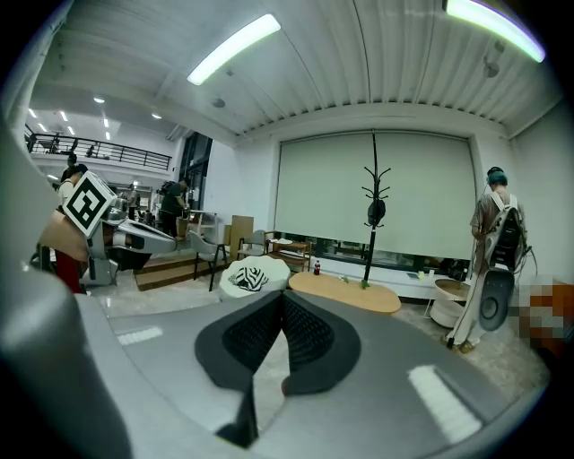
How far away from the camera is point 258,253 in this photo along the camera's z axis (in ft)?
6.645

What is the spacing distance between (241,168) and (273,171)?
32.45 inches

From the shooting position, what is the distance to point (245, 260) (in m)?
1.863

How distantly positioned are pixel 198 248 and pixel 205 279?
1.948 ft

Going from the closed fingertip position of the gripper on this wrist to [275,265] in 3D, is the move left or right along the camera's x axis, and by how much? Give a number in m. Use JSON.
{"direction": "left", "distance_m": 0.101}

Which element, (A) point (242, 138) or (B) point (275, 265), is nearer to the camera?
(B) point (275, 265)

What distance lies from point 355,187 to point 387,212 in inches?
22.72

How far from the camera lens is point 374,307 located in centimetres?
76.2

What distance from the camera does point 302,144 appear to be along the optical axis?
2.244m

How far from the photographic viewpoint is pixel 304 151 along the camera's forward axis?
2230 millimetres

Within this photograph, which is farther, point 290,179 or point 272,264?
point 290,179

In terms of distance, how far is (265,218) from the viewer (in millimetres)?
2426

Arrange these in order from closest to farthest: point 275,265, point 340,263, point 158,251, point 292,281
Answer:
1. point 158,251
2. point 292,281
3. point 275,265
4. point 340,263

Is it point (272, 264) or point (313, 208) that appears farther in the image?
point (313, 208)

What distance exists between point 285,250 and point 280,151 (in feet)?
6.219

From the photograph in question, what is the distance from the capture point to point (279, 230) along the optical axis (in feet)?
8.229

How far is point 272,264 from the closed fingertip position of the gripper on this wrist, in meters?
1.731

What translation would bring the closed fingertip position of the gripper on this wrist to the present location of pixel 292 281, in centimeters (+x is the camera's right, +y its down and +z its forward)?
(8.6, 47.1, 107.3)

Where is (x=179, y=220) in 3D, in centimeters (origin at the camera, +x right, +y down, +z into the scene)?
(-259.2, -8.1, 290.9)

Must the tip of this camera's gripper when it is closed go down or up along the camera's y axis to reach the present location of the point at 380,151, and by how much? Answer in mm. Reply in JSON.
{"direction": "up", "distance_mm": 1121}

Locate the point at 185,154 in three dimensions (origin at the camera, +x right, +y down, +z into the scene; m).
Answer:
(-4.626, -3.265, 5.143)

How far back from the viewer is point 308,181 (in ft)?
7.237

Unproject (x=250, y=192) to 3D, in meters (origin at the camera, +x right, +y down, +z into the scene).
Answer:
(-0.655, -0.629, 2.596)

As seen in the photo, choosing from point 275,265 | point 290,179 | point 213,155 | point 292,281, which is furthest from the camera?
point 213,155

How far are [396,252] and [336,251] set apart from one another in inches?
38.36

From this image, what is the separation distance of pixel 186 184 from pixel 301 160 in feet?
7.890

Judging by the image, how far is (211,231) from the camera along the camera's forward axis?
290.5 centimetres
